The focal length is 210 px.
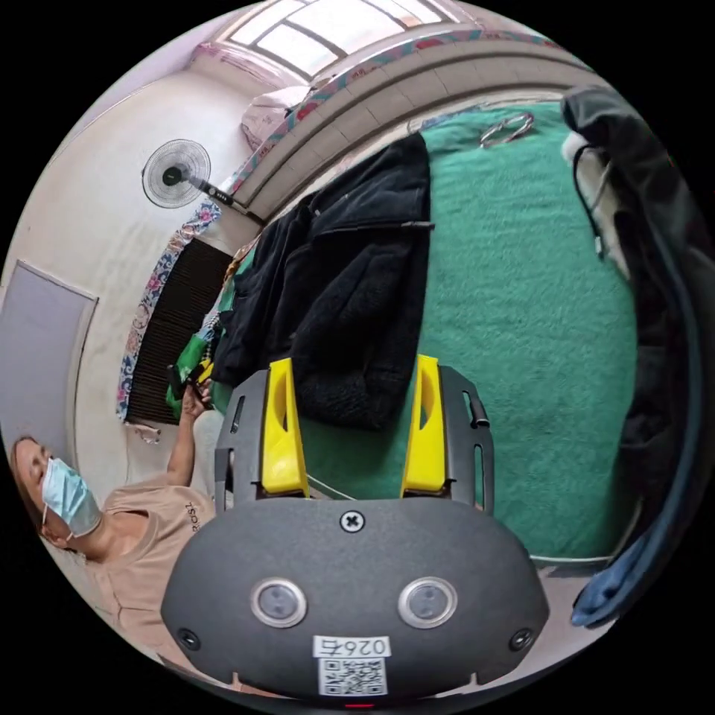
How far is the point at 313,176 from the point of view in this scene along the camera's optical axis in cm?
105.3

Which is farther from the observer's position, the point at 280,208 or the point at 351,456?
the point at 280,208

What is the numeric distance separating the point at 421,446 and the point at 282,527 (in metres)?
0.05

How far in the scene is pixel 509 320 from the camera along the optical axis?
0.15 metres

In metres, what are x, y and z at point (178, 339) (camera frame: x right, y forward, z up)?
(-1.162, 1.043, 0.152)

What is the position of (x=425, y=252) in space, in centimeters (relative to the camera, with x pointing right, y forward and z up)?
(7.6, 21.5, 12.7)

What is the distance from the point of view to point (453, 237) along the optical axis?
0.20 meters

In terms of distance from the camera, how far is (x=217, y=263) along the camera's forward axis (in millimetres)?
1189

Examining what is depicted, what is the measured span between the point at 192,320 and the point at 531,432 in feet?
5.26

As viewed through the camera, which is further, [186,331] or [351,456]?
[186,331]

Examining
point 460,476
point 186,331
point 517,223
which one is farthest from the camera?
point 186,331

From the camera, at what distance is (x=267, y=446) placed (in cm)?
6.8

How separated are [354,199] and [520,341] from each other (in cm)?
37.6

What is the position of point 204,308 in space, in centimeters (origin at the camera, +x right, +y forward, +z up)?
(-104.4, 115.9, 36.5)

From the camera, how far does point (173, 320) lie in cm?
100.6

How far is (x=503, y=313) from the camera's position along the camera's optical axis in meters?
0.15

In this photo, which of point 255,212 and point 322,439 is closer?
point 322,439

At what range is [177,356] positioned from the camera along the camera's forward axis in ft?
3.42

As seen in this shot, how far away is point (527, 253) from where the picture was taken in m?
0.14

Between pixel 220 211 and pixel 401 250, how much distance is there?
70.27 inches

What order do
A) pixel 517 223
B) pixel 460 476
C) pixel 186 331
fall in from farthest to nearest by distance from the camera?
pixel 186 331
pixel 517 223
pixel 460 476

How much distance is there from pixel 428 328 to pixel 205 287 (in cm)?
154.1
